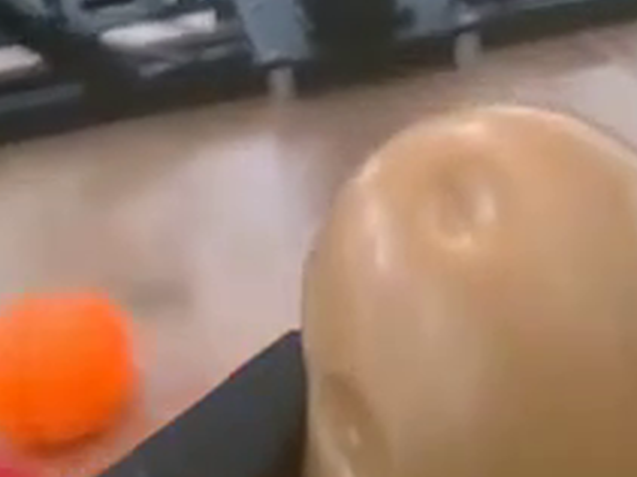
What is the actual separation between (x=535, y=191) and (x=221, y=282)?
31.8cm

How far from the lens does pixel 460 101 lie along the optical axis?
0.52m

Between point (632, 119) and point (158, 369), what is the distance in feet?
0.86

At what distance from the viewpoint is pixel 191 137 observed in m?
0.53

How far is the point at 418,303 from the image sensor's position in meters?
0.08

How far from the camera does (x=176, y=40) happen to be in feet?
2.03

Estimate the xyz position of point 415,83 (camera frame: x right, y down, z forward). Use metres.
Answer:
(0.056, -0.088, 0.555)

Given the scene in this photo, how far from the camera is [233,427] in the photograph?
0.08 metres

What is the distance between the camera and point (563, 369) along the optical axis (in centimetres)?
7.3

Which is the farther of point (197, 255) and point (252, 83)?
point (252, 83)

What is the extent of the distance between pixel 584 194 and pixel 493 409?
0.065 feet

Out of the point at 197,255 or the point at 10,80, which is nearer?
the point at 197,255

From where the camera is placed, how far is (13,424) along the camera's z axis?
11.92 inches

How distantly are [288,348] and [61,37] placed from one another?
479 millimetres

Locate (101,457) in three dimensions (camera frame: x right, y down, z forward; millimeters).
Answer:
(-65, 67, 309)

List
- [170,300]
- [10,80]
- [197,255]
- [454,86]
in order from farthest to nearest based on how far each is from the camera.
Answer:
1. [10,80]
2. [454,86]
3. [197,255]
4. [170,300]

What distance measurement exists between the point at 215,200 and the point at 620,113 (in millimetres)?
202

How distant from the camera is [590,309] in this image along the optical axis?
0.07 metres

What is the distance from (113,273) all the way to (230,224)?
5.5 cm

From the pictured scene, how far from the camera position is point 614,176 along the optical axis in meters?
0.08

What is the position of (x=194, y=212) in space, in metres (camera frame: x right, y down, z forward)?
(-0.054, -0.012, 0.451)

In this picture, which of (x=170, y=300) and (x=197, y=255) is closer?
(x=170, y=300)

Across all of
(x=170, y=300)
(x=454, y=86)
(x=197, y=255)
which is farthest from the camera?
(x=454, y=86)
